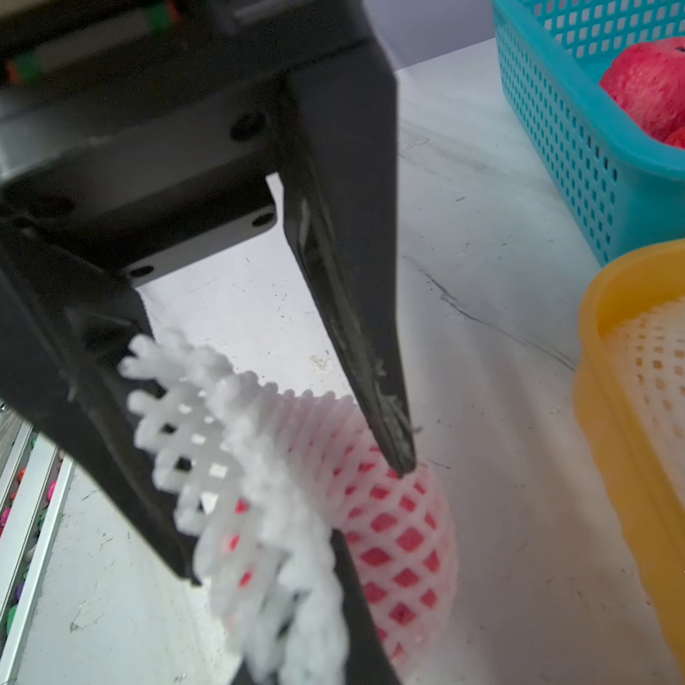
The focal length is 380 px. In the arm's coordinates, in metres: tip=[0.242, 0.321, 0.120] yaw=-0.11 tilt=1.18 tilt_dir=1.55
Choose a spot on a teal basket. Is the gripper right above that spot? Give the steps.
Teal basket: pixel (644, 191)
Going straight down, the gripper lands at: (356, 615)
Offset right in the image ≈ 0.148 m
Offset up in the image ≈ 0.135 m
Image right, in the arm's axes = (cos(yaw), sin(yaw)) = (cos(-0.11), sin(-0.11)) = (0.994, -0.110)
Image up, in the arm's axes = (-sin(yaw), cos(yaw)) = (0.110, 0.994)
Move = offset right × image right + offset up × image up = 0.148 × (0.994, -0.110) + 0.135 × (0.110, 0.994) = (0.162, 0.118) m
New position = tip + move = (0.242, 0.321) + (0.162, 0.118) = (0.404, 0.439) m
Distance to move = √(0.162² + 0.118²) = 0.200 m
Lined up (within 0.02 m)? 0.200 ≥ 0.02, so no
